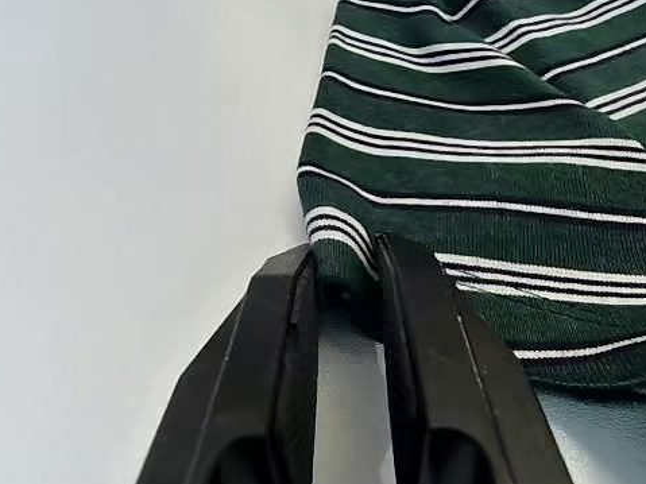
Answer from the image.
(1) is the camera less than 20 cm away from the spot at (622, 107)
True or false?
Solution: True.
(2) Depth check: is the spot at (354, 248) in front of the spot at (554, 54) from the camera's point of view? True or false?
Solution: True.
(3) Depth estimate for the spot at (136, 340), please. Report lengths in cm. Digits only.
Solution: 10.0
(4) How far does the spot at (332, 411) lie from the point of view of this shot, in cm? Digits only.
Solution: 9.3
